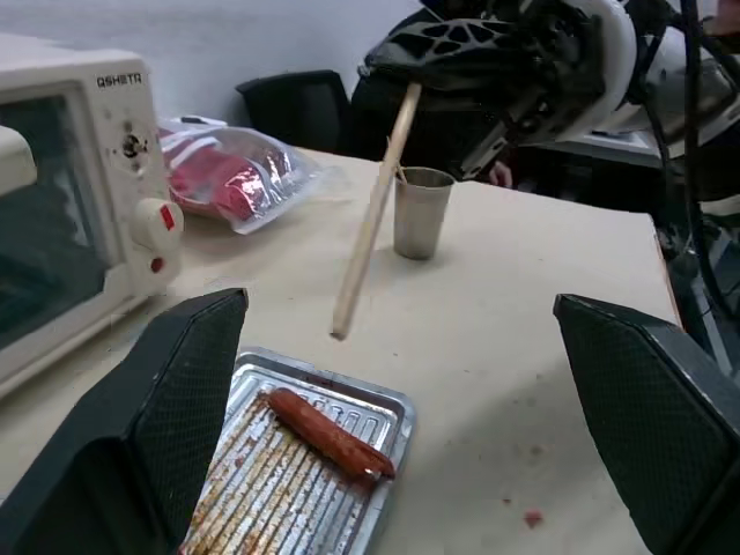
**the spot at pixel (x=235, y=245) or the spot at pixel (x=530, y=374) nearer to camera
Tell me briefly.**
The nearer one is the spot at pixel (x=530, y=374).

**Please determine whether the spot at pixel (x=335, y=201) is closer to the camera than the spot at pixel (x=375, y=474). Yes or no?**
No.

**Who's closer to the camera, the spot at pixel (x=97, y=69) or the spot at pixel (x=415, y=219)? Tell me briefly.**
The closer one is the spot at pixel (x=97, y=69).

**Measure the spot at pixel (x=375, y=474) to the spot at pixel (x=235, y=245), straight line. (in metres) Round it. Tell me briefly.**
Just about 0.32 metres.

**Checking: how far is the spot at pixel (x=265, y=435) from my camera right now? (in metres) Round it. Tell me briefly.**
Somewhere near 0.27 metres.

